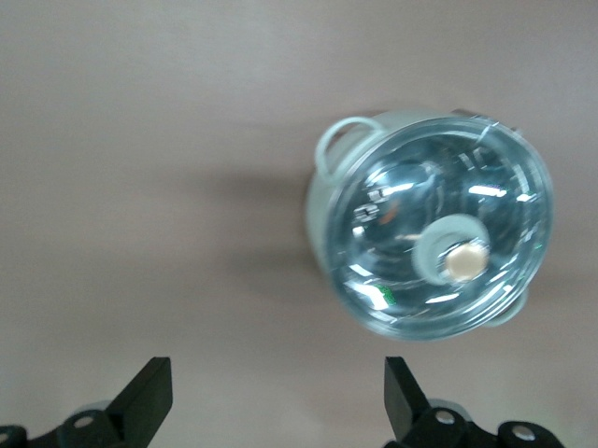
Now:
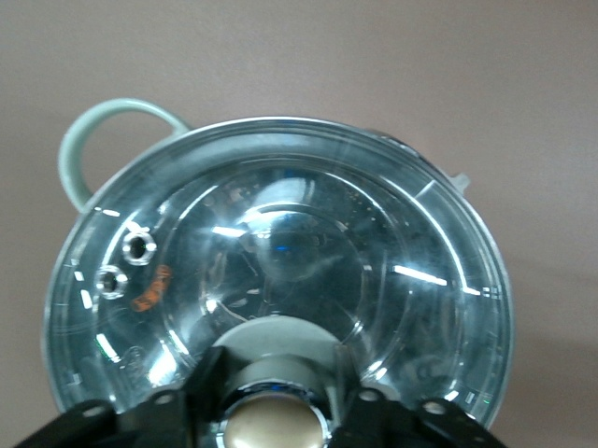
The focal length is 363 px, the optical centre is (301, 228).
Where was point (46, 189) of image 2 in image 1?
[233, 171]
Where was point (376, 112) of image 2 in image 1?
[446, 88]
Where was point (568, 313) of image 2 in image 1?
[573, 203]
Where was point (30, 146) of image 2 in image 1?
[221, 144]
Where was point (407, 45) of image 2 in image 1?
[464, 40]
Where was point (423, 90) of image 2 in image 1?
[476, 68]
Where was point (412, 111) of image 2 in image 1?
[469, 84]
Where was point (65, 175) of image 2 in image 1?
[318, 159]
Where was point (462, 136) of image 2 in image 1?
[501, 96]
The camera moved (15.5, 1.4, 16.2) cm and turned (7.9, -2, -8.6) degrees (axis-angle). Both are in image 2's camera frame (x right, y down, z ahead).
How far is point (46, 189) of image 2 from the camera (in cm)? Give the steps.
Same point in image 1: (233, 171)
Lens distortion: small
Corrected for the turn = (233, 171) rotated by (-7.9, 2, 8.6) degrees = (252, 213)
Disparity in x = 252 - 46 = 206 px
Pixels from centre = 252 - 301 = -49 px
Depth = (focal length × move right - pixels from centre × move ahead) / disparity = (363 × 15.5 - (-49) × 16.2) / 206 = (5626.5 - (-793.8)) / 206 = 6420.3 / 206 = 31.2 cm
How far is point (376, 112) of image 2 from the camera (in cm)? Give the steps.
Same point in image 1: (446, 88)
Lens distortion: small
Corrected for the turn = (446, 88) rotated by (-7.9, 2, 8.6) degrees = (470, 164)
Disparity in x = 470 - 376 = 94 px
Pixels from centre = 470 - 301 = 169 px
Depth = (focal length × move right - pixels from centre × move ahead) / disparity = (363 × 15.5 - 169 × 16.2) / 94 = (5626.5 - 2737.8) / 94 = 2888.7 / 94 = 30.7 cm
